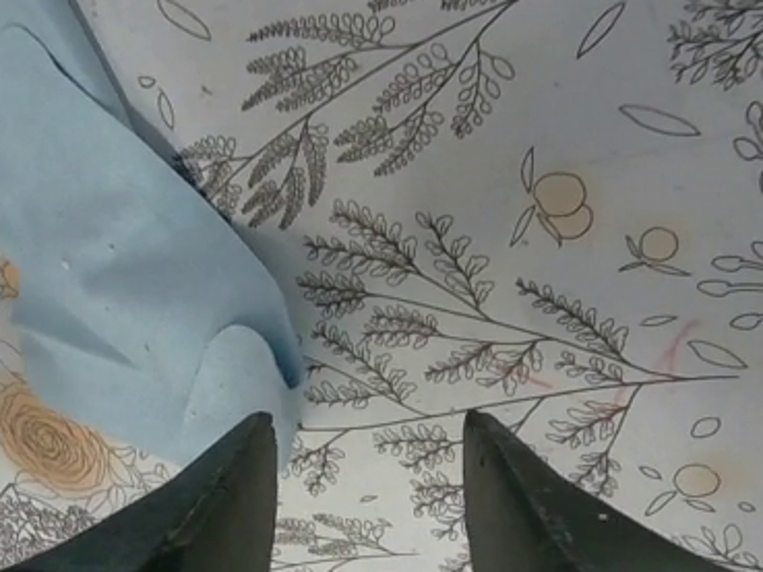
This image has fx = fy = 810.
How far is the light blue cloth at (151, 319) displaced sideways from the gripper fingers? I need it in cm. left: 4.8
How far forward of the tool tip is the light blue cloth, along the tool axis? I need it in cm. Number only. 3.9
